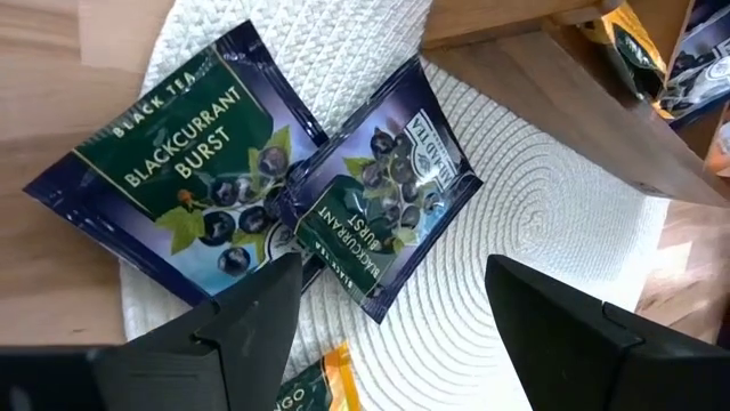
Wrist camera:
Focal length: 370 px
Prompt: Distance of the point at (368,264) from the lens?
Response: Approximately 0.133 metres.

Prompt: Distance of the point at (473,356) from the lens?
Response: Approximately 0.211 metres.

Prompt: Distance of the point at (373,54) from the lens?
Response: Approximately 0.132 metres.

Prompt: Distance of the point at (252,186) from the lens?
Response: Approximately 0.109 metres.

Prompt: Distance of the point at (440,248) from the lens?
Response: Approximately 0.174 metres.

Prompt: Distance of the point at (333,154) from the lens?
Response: Approximately 0.119 metres.

